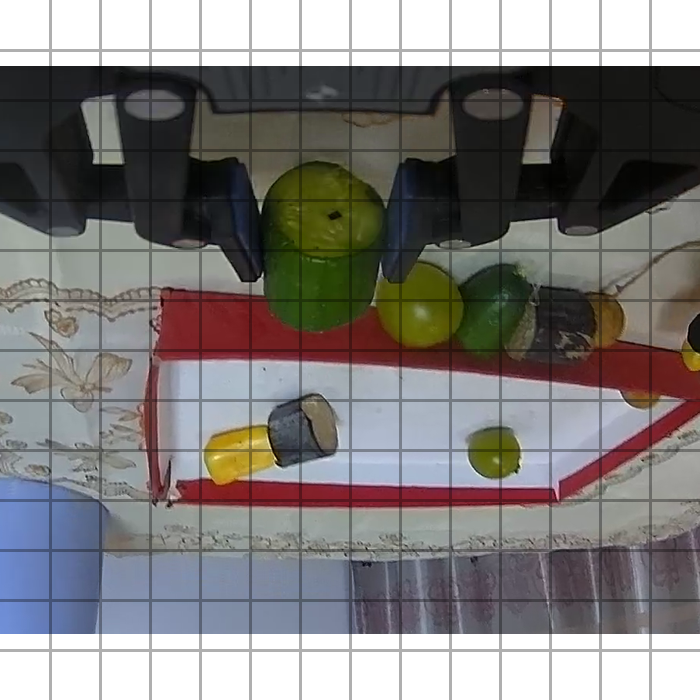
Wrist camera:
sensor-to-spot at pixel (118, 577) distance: 1111 mm
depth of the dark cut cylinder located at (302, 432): 313 mm
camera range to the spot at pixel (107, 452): 384 mm
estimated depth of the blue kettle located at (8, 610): 375 mm
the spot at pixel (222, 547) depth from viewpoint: 638 mm
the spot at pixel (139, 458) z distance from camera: 396 mm
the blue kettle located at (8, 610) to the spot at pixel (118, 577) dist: 819 mm
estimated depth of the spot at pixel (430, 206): 93 mm
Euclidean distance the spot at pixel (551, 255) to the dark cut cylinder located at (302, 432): 161 mm
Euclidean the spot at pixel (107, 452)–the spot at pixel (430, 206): 358 mm
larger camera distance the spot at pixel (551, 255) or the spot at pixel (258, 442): The spot at pixel (258, 442)
